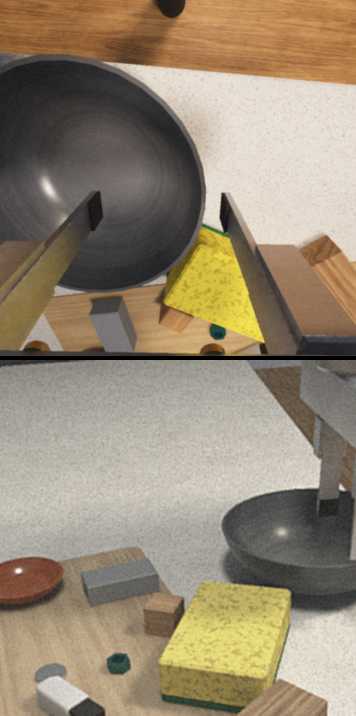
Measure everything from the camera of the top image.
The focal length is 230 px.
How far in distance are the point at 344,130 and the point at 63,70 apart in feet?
0.677

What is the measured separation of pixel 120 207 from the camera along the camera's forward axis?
8.20 inches

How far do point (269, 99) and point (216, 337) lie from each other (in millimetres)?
256

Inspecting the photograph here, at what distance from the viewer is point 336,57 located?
0.751 metres

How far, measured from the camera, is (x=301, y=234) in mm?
215

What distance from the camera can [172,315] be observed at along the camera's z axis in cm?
22.3

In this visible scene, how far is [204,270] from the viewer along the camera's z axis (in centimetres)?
18.8

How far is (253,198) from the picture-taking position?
0.204m

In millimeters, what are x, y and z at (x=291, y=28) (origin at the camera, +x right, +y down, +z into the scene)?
(366, -482, 726)

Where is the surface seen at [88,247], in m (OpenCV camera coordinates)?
(-0.080, 0.063, 0.204)

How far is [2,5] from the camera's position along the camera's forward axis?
0.736 m

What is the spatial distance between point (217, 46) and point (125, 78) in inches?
29.79

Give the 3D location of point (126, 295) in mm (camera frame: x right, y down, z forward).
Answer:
(-57, 130, 252)

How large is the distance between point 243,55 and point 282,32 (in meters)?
0.136

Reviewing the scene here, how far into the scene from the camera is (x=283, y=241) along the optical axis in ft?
0.717

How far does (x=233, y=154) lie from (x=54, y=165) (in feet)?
0.505

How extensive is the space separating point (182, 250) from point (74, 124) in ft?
0.426

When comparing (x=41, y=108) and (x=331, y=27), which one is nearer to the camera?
(x=41, y=108)

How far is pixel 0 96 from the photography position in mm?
142

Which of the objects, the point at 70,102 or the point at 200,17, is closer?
the point at 70,102
